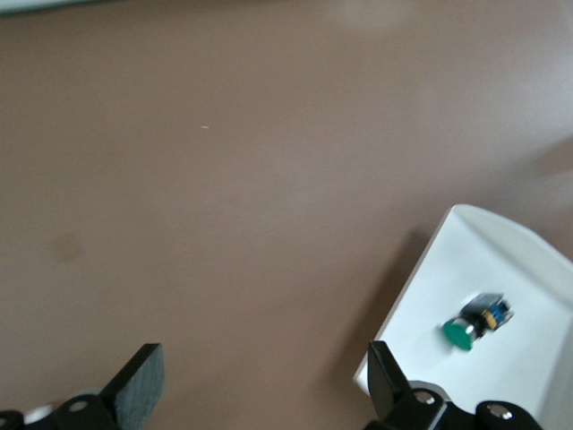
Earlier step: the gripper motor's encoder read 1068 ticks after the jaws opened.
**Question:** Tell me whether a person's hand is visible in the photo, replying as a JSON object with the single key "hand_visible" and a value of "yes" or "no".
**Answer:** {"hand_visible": "no"}

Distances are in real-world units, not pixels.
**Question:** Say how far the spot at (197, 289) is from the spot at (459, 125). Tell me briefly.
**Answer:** The distance is about 49.4 cm.

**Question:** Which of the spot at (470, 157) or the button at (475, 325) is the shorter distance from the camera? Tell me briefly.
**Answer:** Pretty sure it's the button at (475, 325).

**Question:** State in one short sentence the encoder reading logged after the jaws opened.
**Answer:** The encoder read 1068 ticks.

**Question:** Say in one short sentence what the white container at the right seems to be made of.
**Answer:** It seems to be made of plastic.

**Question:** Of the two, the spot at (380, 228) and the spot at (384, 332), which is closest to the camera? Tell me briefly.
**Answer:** I'd say the spot at (384, 332).

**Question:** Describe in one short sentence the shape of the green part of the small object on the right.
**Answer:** The green part is round, like a disc.

